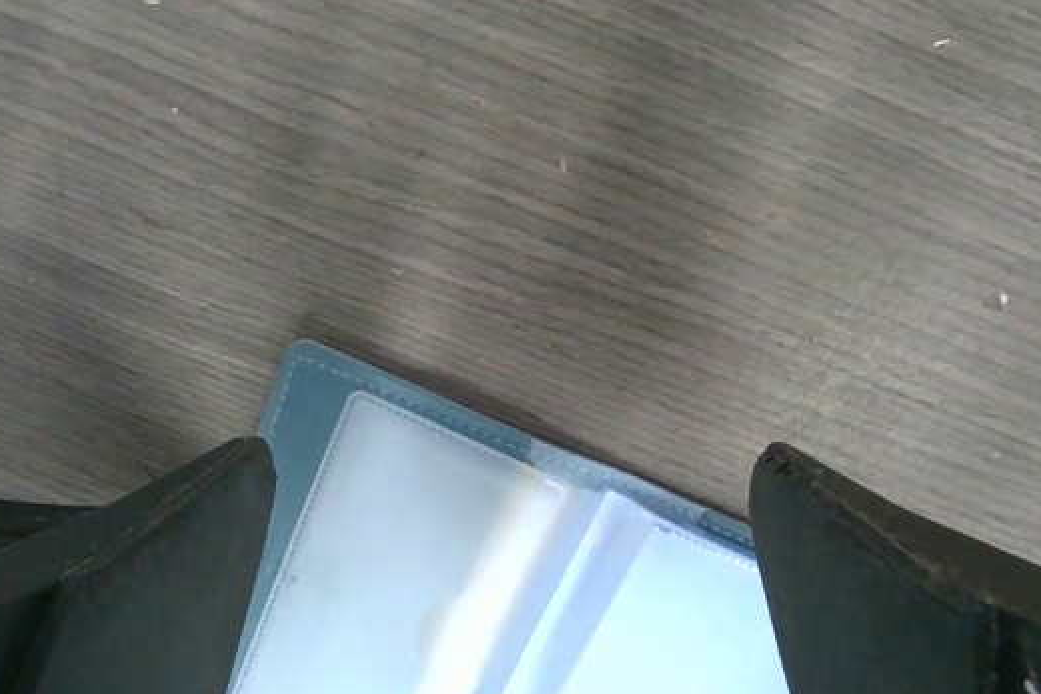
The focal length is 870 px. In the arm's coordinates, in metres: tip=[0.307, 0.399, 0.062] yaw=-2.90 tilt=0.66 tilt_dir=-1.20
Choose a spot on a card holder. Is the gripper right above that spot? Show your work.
Card holder: pixel (510, 653)
Where the gripper would land: (528, 392)
Offset right in the image ~ -0.003 m
Offset up in the image ~ -0.064 m
Image right, in the arm's axes = (cos(yaw), sin(yaw)) = (cos(-2.90), sin(-2.90)) = (-0.971, -0.239)
Image up, in the arm's axes = (-sin(yaw), cos(yaw)) = (0.239, -0.971)
Move = offset right * image right + offset up * image up = -0.003 * (-0.971, -0.239) + (-0.064) * (0.239, -0.971) = (-0.012, 0.063) m
Goal = tip + move = (0.307, 0.399) + (-0.012, 0.063) = (0.295, 0.462) m
Length of the move = sqrt((-0.012)**2 + 0.063**2) = 0.064 m
Lined up (within 0.02 m)? 0.064 >= 0.02, so no
